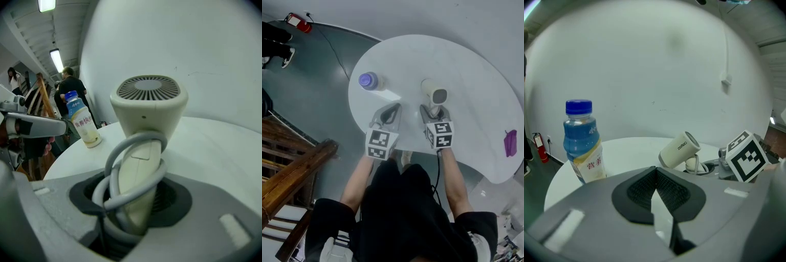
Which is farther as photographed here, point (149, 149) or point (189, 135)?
point (189, 135)

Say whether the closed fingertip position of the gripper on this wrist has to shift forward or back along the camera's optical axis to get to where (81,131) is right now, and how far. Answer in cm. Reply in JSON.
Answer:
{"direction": "forward", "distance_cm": 11.6}

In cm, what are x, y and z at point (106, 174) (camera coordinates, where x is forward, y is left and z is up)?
(7.7, 2.7, -4.8)

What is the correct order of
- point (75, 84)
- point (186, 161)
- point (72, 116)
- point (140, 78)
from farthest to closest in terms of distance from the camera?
point (75, 84) → point (72, 116) → point (186, 161) → point (140, 78)

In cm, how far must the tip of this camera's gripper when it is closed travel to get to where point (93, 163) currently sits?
13.4

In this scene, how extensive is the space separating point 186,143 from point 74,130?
2.476 meters

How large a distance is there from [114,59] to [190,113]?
0.755 metres

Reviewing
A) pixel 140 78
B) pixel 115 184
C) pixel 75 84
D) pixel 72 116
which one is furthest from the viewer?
pixel 75 84

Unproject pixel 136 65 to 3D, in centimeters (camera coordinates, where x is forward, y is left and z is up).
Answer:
(41.7, -3.9, 43.4)

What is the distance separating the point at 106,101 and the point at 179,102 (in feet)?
4.019

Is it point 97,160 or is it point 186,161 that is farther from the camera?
point 97,160

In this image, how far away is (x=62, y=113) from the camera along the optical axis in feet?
5.121

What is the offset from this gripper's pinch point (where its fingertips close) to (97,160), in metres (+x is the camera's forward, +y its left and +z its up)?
(0.091, 0.086, -0.032)

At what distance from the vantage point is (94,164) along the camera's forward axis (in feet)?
0.613

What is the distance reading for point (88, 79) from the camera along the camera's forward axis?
1479mm

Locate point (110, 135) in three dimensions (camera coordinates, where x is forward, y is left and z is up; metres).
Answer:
(0.309, 0.082, -0.018)

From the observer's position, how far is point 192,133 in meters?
0.199

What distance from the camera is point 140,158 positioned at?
0.067 meters

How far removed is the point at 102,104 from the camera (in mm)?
1383

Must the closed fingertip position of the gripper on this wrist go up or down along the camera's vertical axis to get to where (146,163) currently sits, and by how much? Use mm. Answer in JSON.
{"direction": "up", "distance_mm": 24}

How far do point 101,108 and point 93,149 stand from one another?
4.925 ft

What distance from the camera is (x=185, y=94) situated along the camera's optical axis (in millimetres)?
65

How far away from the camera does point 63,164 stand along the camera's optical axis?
0.691 feet

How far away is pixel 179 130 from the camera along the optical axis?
0.229 m

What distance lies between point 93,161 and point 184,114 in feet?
1.424

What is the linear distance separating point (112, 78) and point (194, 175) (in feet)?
3.060
